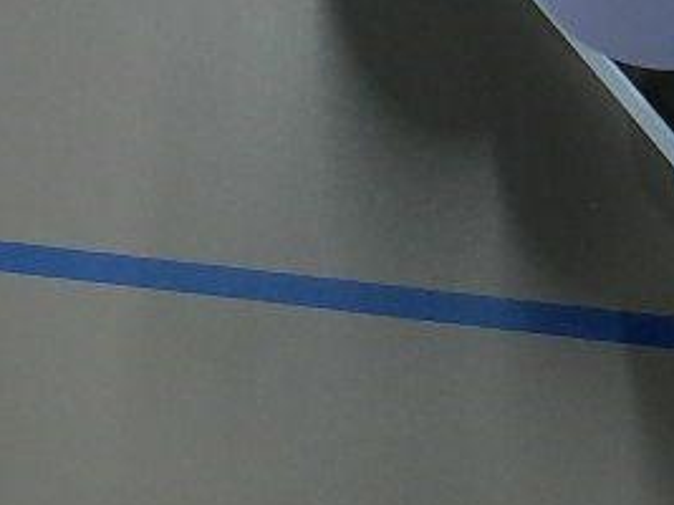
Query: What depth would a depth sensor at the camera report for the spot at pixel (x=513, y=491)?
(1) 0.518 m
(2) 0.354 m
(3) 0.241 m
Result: (2)
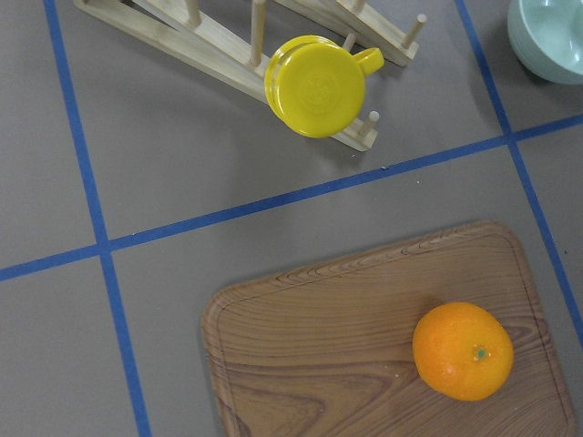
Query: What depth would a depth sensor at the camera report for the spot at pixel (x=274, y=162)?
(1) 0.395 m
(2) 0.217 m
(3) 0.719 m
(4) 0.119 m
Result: (1)
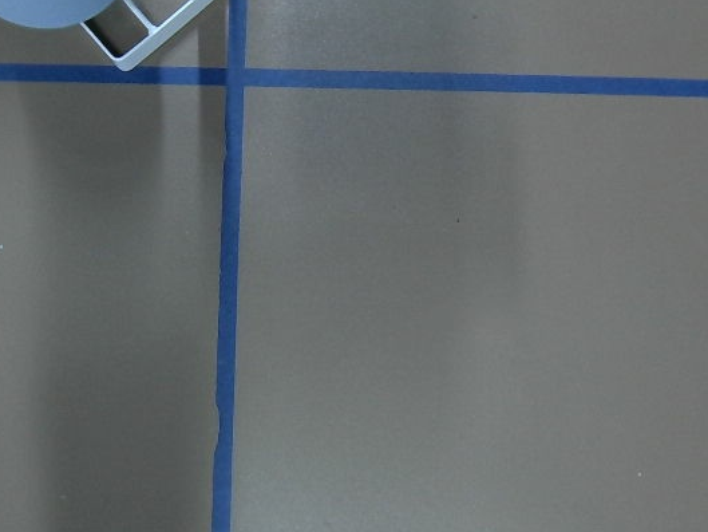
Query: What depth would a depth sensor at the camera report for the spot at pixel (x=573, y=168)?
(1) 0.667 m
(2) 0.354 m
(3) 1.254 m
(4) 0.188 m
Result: (2)
